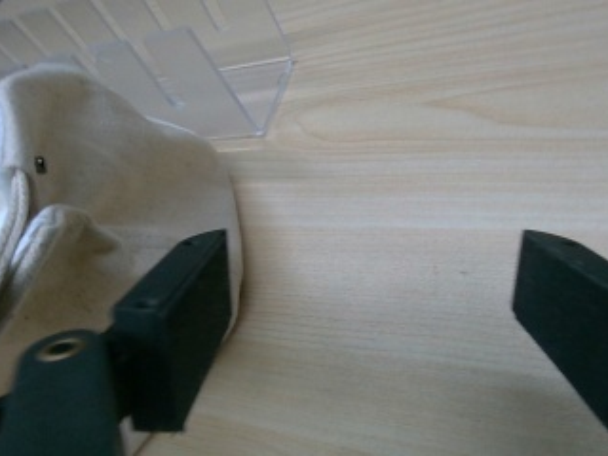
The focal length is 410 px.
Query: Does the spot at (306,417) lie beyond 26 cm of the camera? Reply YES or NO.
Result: NO
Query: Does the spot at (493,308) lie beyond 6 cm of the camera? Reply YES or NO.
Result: YES
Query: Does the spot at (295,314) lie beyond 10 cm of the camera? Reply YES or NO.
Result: YES
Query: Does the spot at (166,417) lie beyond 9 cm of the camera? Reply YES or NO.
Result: NO
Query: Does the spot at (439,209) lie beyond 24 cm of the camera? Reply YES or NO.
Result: NO
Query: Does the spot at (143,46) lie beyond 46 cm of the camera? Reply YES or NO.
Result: NO
